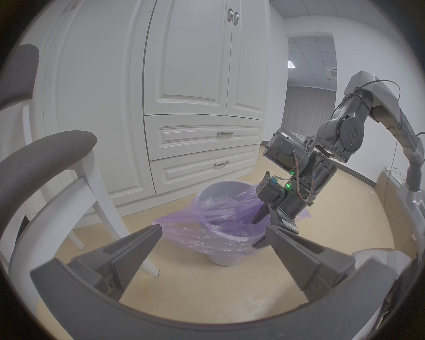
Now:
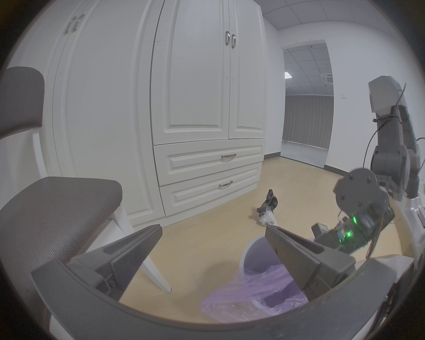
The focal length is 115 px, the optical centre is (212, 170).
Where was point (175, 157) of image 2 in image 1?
[167, 130]
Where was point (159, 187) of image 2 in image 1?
[149, 162]
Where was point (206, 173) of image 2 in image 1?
[201, 150]
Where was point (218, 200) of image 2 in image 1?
[213, 180]
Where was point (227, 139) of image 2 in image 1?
[224, 115]
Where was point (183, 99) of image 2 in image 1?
[179, 69]
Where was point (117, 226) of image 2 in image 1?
[87, 185]
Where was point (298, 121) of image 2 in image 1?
[298, 112]
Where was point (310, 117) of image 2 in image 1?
[310, 109]
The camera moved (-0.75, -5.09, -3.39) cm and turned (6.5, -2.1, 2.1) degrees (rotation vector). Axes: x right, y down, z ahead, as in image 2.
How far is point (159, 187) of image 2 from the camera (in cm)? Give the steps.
Same point in image 1: (149, 162)
Lens distortion: too large to triangulate
Depth ≈ 49.6 cm
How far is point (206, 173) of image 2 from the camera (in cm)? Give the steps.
Same point in image 1: (201, 150)
Lens distortion: small
Corrected for the turn = (201, 150) rotated by (-6.5, 2.1, -2.1) degrees = (205, 164)
Parallax in y = 164 - 173 = -9 px, too small to triangulate
Depth ≈ 61.7 cm
